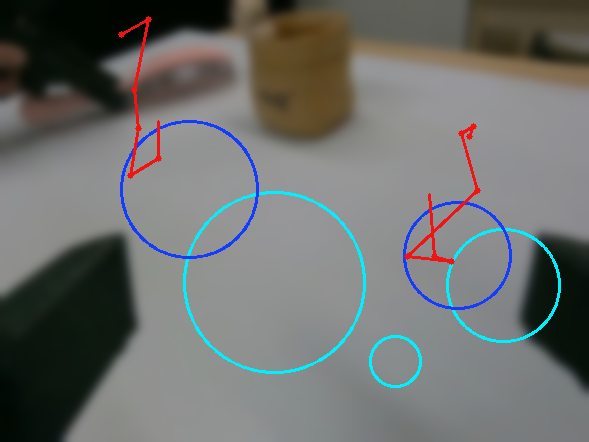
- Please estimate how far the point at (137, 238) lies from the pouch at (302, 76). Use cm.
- 15.8 centimetres
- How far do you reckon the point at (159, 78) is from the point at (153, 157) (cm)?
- 13.8 centimetres
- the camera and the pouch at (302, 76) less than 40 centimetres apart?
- yes
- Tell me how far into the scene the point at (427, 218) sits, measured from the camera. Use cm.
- 22.9 centimetres
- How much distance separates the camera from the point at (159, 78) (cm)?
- 42.7 centimetres
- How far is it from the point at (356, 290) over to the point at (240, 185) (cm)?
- 12.6 centimetres
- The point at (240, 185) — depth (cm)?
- 28.4 centimetres
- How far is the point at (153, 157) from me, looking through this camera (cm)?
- 33.6 centimetres
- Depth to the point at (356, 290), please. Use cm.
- 19.8 centimetres
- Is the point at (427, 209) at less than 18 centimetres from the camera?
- no
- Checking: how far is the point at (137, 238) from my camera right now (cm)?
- 25.5 centimetres
